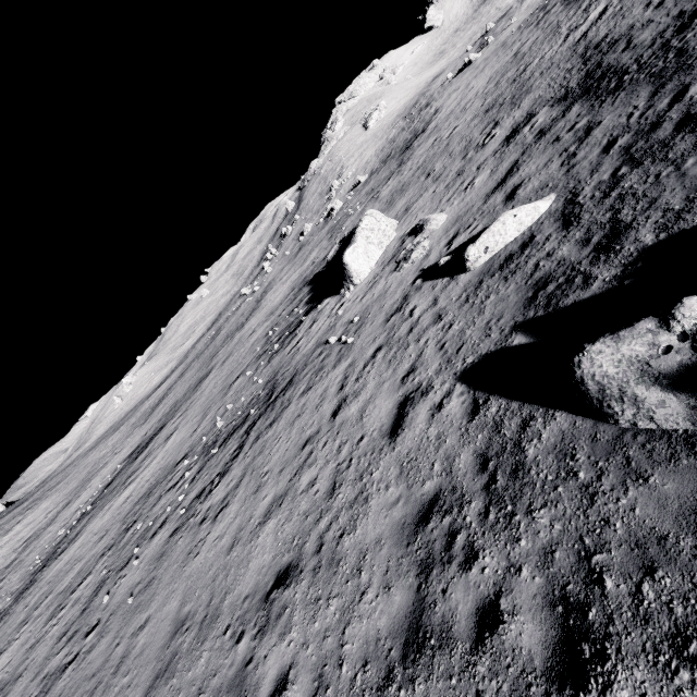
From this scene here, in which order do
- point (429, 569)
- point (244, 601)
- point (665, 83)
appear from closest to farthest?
1. point (429, 569)
2. point (244, 601)
3. point (665, 83)

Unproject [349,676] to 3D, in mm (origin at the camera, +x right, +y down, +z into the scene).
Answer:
(8, 5002, 5309)

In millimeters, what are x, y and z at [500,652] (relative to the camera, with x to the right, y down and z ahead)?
(1814, 3634, 4160)

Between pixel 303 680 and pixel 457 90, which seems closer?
pixel 303 680

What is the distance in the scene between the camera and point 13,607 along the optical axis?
2483 cm

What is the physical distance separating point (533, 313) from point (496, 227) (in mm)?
4260

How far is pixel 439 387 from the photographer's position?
8531 millimetres

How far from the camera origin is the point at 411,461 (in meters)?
7.49

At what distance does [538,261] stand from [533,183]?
5170 mm

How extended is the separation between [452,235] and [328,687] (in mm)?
14251

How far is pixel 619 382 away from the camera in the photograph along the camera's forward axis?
499 cm

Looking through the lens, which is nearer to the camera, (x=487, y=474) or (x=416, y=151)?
(x=487, y=474)

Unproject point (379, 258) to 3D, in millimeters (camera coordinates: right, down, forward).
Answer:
(1804, -5221, 20250)

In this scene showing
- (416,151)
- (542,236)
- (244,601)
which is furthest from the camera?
(416,151)

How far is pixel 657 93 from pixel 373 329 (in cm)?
1115

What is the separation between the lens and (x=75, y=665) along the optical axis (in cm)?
1214

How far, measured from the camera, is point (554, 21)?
29.0 m

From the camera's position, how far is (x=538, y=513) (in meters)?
4.90

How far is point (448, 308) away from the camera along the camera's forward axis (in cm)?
1079

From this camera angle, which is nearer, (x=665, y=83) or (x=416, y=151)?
(x=665, y=83)

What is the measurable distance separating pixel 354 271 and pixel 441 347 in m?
10.7

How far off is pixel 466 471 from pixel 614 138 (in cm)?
1094

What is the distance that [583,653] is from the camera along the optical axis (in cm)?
364
